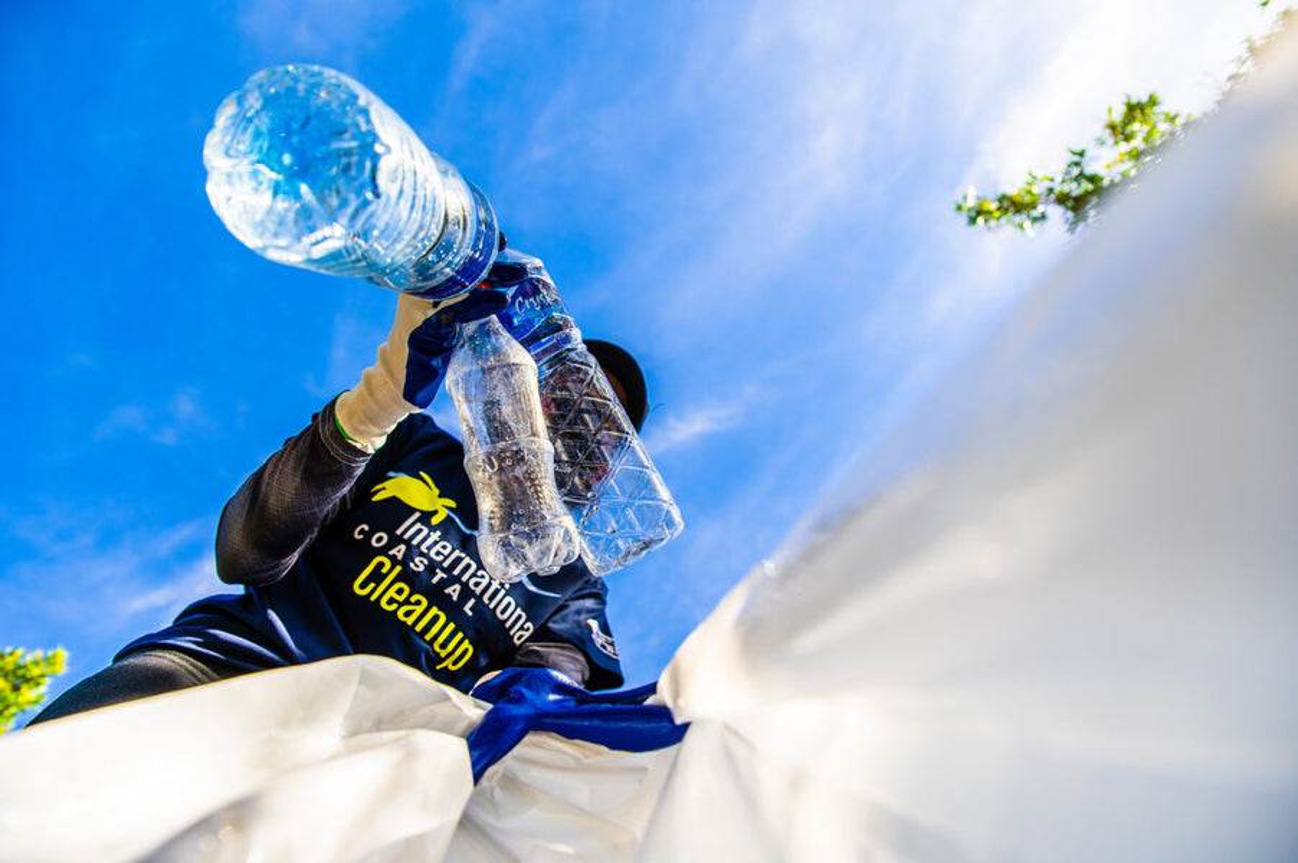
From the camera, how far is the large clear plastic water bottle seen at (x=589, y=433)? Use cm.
57.7 centimetres.
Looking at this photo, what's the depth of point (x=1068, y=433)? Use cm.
21.8 centimetres.
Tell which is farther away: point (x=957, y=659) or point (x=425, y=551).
Point (x=425, y=551).
